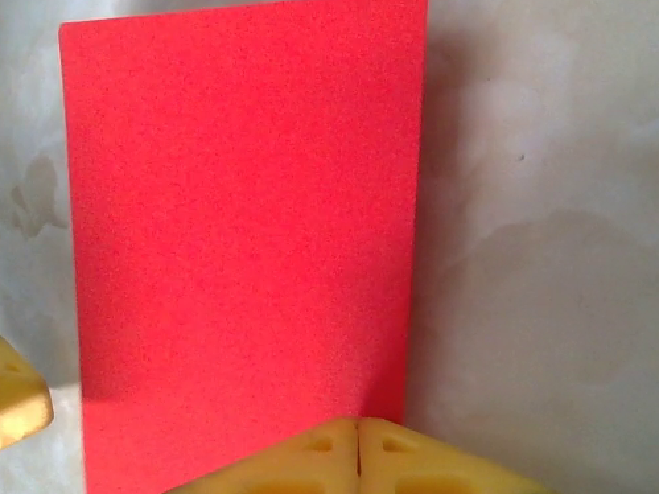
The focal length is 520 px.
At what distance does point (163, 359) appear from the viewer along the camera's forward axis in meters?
0.122

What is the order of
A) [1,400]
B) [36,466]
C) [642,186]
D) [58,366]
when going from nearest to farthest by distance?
1. [642,186]
2. [1,400]
3. [58,366]
4. [36,466]

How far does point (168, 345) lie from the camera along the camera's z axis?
120mm

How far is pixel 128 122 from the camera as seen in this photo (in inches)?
4.46

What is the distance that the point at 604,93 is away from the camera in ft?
0.234

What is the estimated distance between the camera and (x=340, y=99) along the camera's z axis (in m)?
0.086

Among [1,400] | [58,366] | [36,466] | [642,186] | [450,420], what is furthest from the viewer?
[36,466]

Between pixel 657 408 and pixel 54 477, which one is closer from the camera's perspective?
pixel 657 408

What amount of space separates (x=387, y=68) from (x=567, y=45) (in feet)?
0.087

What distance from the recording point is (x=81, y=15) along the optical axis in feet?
0.522

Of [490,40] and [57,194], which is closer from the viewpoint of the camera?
[490,40]

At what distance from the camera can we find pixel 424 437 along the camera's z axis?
0.081 meters

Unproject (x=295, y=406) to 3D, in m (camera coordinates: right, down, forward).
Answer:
(-0.007, 0.031, 0.101)

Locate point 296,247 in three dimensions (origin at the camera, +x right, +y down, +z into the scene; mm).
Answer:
(-6, 0, 95)

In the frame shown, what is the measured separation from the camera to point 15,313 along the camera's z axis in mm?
216

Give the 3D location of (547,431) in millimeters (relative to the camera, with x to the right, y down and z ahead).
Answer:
(35, 30, 81)

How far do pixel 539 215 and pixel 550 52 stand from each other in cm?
2.4

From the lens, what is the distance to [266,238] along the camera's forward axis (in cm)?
9.9

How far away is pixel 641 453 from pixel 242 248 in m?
0.075

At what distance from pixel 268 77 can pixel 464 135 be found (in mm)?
36

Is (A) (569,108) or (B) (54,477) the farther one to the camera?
(B) (54,477)

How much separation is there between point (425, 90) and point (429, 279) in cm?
3.3

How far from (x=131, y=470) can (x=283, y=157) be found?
0.314 feet
